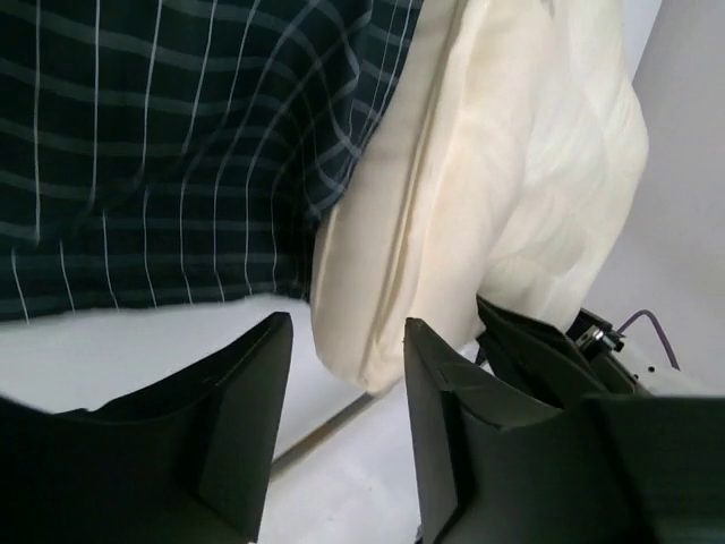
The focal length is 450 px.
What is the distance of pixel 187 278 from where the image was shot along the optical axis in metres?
0.225

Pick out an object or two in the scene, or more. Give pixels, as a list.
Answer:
- pillowcase (170, 147)

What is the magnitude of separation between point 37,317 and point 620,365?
0.289m

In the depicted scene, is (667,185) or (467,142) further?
(667,185)

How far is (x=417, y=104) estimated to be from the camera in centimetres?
19.0

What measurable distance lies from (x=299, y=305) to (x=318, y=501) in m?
0.271

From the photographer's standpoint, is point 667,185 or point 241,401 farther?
point 667,185

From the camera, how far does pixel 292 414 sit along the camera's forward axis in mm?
360

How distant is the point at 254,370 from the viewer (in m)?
0.105

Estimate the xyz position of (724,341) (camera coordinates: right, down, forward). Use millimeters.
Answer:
(613, 111, 746)

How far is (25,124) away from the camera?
5.74 inches

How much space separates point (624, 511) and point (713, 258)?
0.872 meters

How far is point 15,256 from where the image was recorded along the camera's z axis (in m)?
0.168

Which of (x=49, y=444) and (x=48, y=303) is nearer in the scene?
(x=49, y=444)

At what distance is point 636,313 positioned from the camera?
2.733ft

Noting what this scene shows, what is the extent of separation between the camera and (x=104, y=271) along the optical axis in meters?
0.194

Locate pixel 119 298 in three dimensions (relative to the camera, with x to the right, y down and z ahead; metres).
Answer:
(-0.113, 0.010, 0.205)

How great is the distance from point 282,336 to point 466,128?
122 mm
